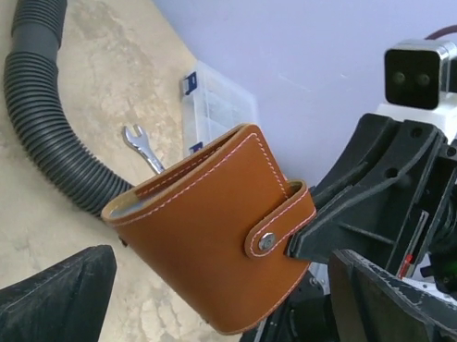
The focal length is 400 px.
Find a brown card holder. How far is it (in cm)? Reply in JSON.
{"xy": [209, 220], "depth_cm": 17.4}
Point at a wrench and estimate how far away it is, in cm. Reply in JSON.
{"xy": [138, 141], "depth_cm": 47.8}
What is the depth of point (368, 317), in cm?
10.5
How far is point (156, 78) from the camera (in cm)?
56.0
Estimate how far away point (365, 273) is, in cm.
11.4
